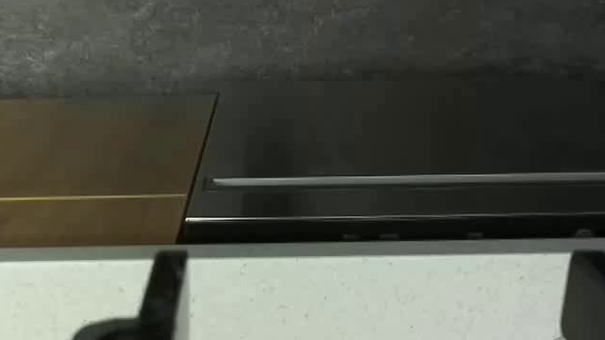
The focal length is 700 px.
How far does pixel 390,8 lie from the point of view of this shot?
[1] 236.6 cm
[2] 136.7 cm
2

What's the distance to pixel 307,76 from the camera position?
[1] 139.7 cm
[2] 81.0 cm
1

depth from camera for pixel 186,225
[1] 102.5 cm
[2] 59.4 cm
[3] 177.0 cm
2

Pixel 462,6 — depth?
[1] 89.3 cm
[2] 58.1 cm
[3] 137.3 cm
3

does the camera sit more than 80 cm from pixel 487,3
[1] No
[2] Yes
2

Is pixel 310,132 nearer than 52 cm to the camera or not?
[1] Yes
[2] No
2

